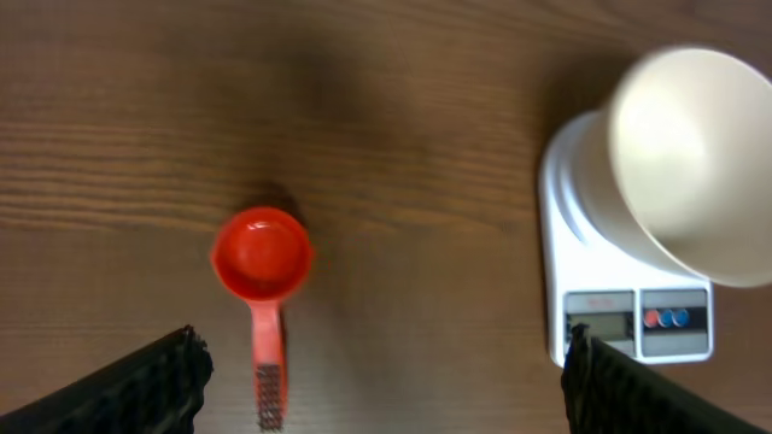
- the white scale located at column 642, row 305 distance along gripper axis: 19.0 cm
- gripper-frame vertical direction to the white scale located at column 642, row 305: down
